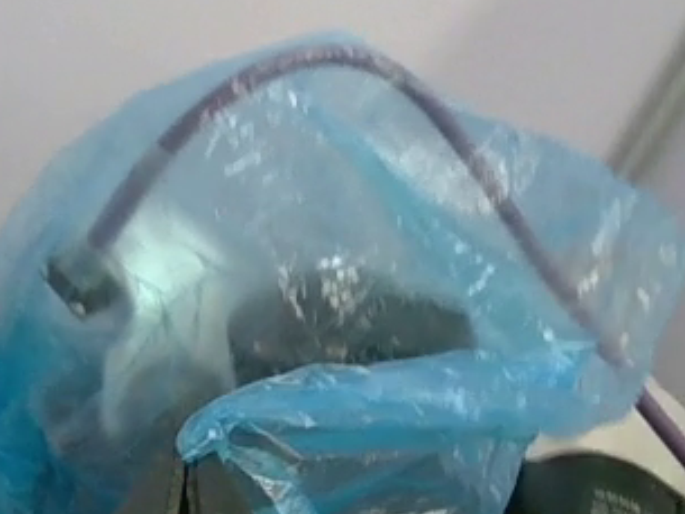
Need depth of point (216,472) from the camera.
Estimated at 12.7 centimeters.
how much further is point (340,14) than point (212,499) from the cam
It's 63.2 centimeters farther away.
What's the range from the camera to point (378,3)?
Roughly 75.9 centimeters.
What is the distance between the camera and point (32,84)?
About 65.4 centimeters from the camera.
Find the distance between point (97,113) and the camera.
Roughly 69.5 centimeters from the viewpoint.
